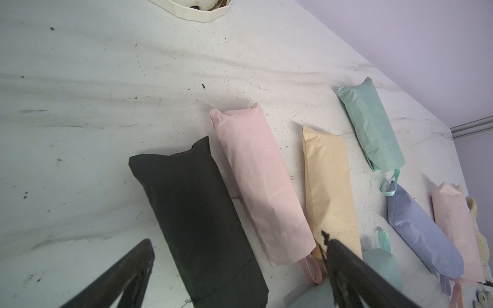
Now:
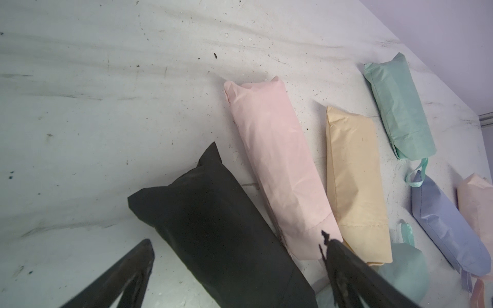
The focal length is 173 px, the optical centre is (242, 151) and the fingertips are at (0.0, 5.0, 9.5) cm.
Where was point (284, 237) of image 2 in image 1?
[264, 244]
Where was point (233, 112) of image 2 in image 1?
[217, 135]
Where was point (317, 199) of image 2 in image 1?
[291, 208]
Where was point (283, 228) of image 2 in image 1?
[262, 236]
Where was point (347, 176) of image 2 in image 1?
[320, 188]
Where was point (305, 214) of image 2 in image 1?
[280, 222]
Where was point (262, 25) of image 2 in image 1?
[244, 57]
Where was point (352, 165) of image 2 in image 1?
[325, 177]
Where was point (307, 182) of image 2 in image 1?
[282, 195]
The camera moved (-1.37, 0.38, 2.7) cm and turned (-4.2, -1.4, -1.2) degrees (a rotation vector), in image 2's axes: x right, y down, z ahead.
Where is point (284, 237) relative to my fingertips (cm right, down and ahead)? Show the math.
Match in image 1: (264, 244)
Lens distortion: small
Without the rotation = (264, 244) rotated by (4.2, 1.4, 1.2) degrees = (266, 229)
Parallax in x = 266 - 284 = -18 px
Pixels from centre = 266 - 242 = 24 px
Depth = (focal length * move right - pixels from centre * move ahead) / parallax = (173 * (-1.37) - 24 * 2.7) / (-18) = (-237.01 - 64.8) / (-18) = -301.81 / (-18) = 16.8 cm
Right of the camera ≈ 4.1 cm
Down from the camera ≈ 7.8 cm
From the fingertips = (right, down, depth) - fingertips = (4.1, 7.8, 16.8) - (0.0, 5.0, 9.5) = (4.1, 2.8, 7.3) cm
Would the fingertips close on that exact spot? no
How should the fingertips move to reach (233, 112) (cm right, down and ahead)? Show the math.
Match in image 1: (217, 135)
Lens distortion: small
Without the rotation = (217, 135) rotated by (4.2, 1.4, 1.2) degrees = (222, 122)
Parallax in x = 222 - 233 = -11 px
Pixels from centre = 222 - 242 = -20 px
Depth = (focal length * move right - pixels from centre * move ahead) / parallax = (173 * (-1.37) - (-20) * 2.7) / (-11) = (-237.01 - (-54)) / (-11) = -183.01 / (-11) = 16.6 cm
Right of the camera ≈ -0.9 cm
Down from the camera ≈ -3.5 cm
From the fingertips = (right, down, depth) - fingertips = (-0.9, -3.5, 16.6) - (0.0, 5.0, 9.5) = (-0.9, -8.5, 7.1) cm
Would the fingertips close on that exact spot? no
